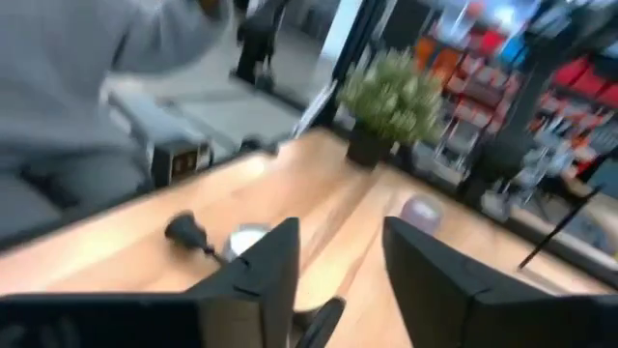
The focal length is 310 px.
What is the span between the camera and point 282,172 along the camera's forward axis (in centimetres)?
49.6

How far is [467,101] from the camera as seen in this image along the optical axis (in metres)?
2.063

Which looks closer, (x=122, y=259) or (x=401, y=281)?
(x=401, y=281)

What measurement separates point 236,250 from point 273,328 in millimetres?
225

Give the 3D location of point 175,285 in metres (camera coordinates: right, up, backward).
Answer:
(-0.116, -0.095, -0.266)

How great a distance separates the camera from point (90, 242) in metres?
0.271

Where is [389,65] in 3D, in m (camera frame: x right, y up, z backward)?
(0.134, 0.185, -0.523)

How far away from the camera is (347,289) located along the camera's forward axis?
0.336 meters

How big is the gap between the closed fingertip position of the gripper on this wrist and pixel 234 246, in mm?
199

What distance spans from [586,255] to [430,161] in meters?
0.348

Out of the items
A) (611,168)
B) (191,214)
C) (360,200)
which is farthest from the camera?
(611,168)

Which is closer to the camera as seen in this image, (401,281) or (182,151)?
(401,281)

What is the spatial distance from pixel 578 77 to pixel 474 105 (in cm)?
53.7

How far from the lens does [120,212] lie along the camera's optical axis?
0.311 meters

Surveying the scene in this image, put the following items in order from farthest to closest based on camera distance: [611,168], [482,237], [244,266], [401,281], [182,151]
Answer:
[611,168]
[482,237]
[182,151]
[401,281]
[244,266]

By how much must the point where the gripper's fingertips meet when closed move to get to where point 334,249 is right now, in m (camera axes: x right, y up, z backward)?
(0.020, -0.073, -0.274)

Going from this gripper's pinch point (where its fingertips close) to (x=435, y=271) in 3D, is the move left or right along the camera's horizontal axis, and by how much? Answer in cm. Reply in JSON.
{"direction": "right", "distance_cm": 1.7}

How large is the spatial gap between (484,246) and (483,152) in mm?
180

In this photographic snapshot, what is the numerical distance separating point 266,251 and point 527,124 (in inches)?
26.76

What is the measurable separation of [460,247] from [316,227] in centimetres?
25.6

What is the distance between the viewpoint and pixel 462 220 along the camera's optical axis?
59.0cm

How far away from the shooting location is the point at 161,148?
13.36 inches

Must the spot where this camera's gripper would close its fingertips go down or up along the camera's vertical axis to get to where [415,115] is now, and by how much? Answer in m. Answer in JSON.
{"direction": "up", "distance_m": 0.118}

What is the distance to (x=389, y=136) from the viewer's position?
1.820 feet

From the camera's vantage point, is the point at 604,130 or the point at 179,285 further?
the point at 604,130

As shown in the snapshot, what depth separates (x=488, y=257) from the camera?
0.508 metres

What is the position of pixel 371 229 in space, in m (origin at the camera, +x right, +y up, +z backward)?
(0.088, -0.079, -0.450)
